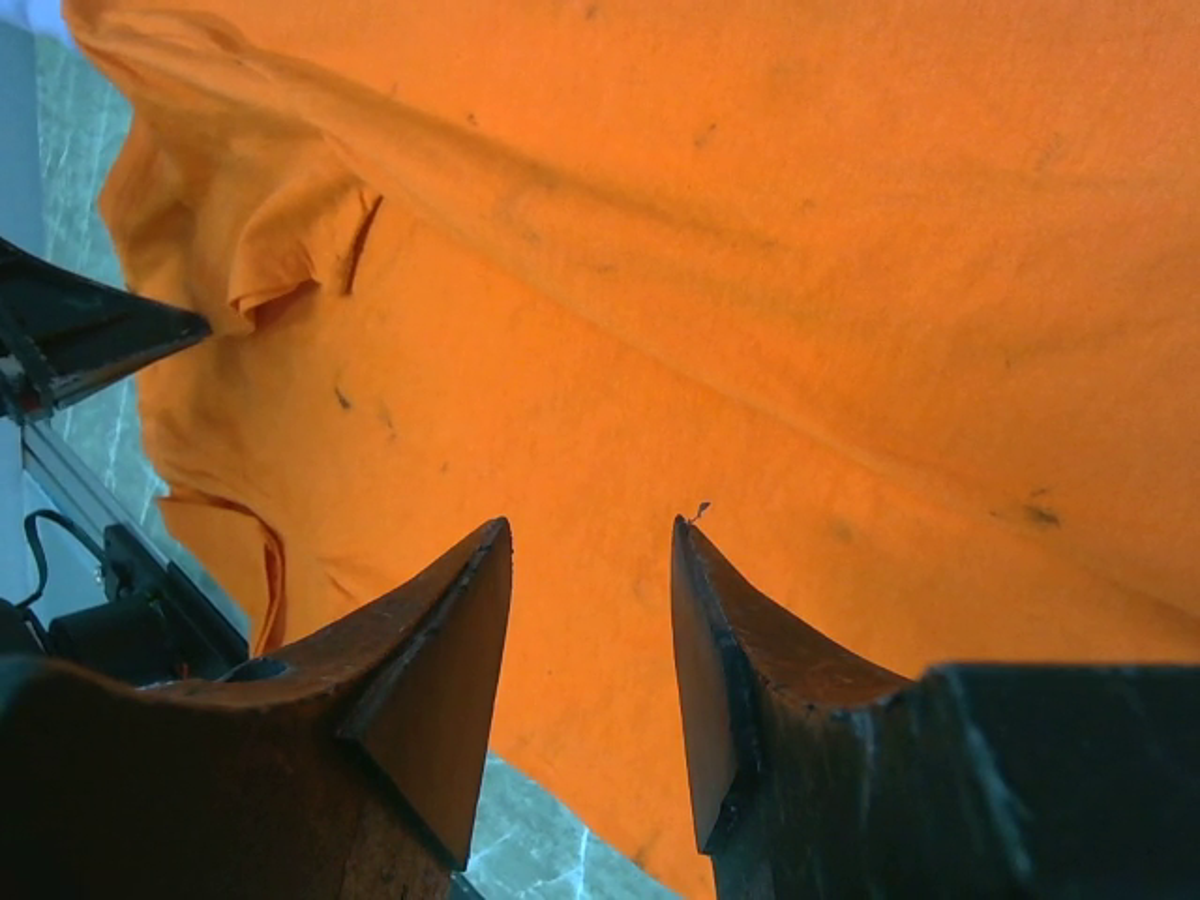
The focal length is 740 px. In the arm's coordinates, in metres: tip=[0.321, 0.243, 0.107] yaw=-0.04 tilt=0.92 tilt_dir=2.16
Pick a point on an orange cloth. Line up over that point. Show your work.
Orange cloth: at (839, 272)
Spot straight below the gripper: (786, 465)
Error right in the image ~ 0.015 m
Error up in the image ~ 0.056 m
Image right, in the arm's axes = (cos(yaw), sin(yaw)) = (cos(-0.04), sin(-0.04)) = (0.999, -0.040)
Image up, in the arm's axes = (-sin(yaw), cos(yaw)) = (0.040, 0.999)
Move = error right * image right + error up * image up = 0.015 * (0.999, -0.040) + 0.056 * (0.040, 0.999) = (0.017, 0.055) m
New position = tip + move = (0.321, 0.243) + (0.017, 0.055) = (0.338, 0.298) m
Length of the move = sqrt(0.017**2 + 0.055**2) = 0.058 m
Already lined up (within 0.02 m)? 0.058 >= 0.02, so no
